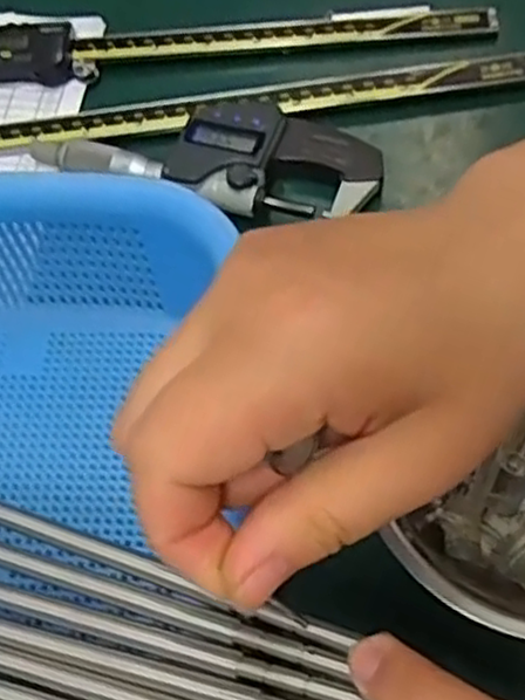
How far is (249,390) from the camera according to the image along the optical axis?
15.9 cm

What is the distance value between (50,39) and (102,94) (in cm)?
3.5

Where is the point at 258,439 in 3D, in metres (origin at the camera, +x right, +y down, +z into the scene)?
(-0.001, 0.018, 0.162)

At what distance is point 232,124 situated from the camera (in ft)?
1.24

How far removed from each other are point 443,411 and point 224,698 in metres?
0.10

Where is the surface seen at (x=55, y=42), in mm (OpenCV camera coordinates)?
(-101, -150, 417)

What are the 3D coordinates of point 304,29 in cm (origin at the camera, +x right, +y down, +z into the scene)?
(2.1, -15.7, 41.7)

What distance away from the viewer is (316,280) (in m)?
0.17

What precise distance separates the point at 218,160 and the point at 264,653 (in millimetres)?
223

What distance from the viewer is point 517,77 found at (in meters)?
0.40

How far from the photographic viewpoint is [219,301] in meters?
0.18

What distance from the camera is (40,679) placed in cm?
24.4

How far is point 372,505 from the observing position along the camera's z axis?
0.17 meters

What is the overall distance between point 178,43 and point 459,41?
0.14 meters

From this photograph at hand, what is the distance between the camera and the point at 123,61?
0.42 m

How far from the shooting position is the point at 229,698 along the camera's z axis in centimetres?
21.6

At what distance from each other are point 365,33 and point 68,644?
12.43 inches

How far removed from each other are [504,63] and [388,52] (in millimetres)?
56
